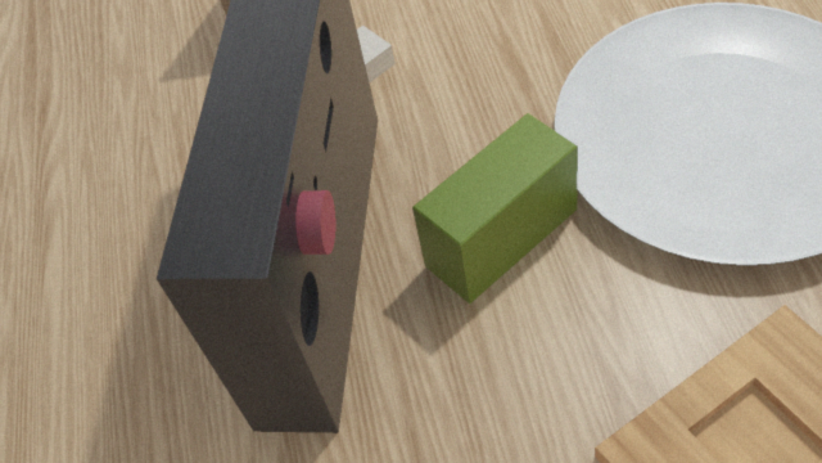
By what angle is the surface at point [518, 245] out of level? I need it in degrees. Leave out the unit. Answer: 90
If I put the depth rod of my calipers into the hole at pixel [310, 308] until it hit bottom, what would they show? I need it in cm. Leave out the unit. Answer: 0.5
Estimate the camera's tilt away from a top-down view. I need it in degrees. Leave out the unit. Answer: 36
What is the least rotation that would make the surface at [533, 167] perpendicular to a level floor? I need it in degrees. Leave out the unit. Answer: 90
